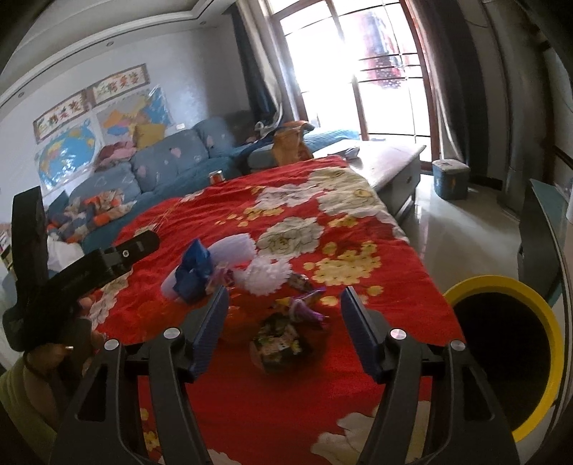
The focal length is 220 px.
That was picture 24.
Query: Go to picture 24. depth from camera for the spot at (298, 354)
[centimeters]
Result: The distance between the lens and the spot at (298, 354) is 17.1 cm.
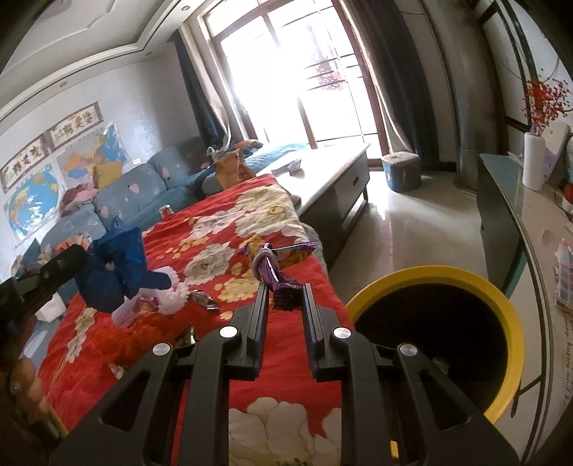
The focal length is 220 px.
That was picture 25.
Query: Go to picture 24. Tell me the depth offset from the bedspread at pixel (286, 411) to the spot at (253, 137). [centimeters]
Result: Depth-wise, the spot at (253, 137) exceeds the bedspread at pixel (286, 411) by 246.1 cm.
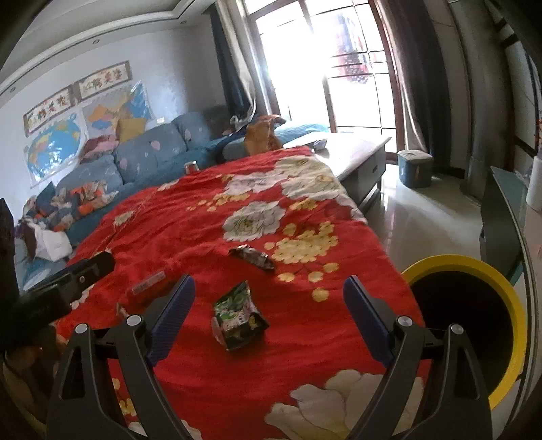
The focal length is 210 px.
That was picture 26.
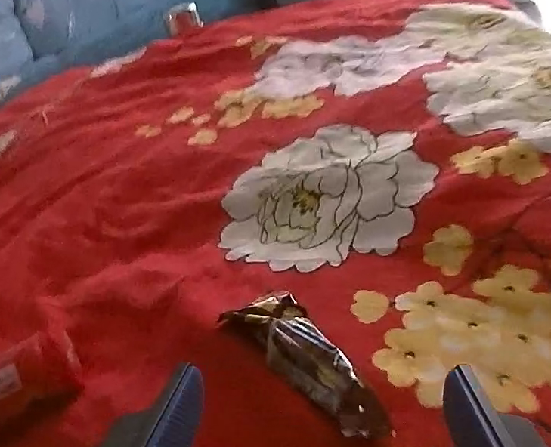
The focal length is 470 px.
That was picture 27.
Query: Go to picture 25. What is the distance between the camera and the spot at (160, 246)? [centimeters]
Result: In camera coordinates, the spot at (160, 246) has a depth of 55.3 cm.
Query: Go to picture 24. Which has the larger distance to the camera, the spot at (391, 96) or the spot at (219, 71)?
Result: Of the spot at (391, 96) and the spot at (219, 71), the more remote from the camera is the spot at (219, 71).
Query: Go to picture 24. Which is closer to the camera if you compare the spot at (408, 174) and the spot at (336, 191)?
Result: For the spot at (408, 174) versus the spot at (336, 191), closer to the camera is the spot at (336, 191).
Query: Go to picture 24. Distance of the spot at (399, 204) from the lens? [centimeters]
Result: The spot at (399, 204) has a depth from the camera of 107.6 cm.
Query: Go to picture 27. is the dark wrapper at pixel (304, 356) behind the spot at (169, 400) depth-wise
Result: Yes
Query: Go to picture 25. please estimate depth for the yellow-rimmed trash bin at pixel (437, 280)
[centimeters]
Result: In camera coordinates, the yellow-rimmed trash bin at pixel (437, 280) has a depth of 26.9 cm.
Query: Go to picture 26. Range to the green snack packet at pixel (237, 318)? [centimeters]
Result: The depth of the green snack packet at pixel (237, 318) is 18.8 cm.
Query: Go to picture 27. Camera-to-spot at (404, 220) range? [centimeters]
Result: The camera sees the spot at (404, 220) at a depth of 20.2 cm.
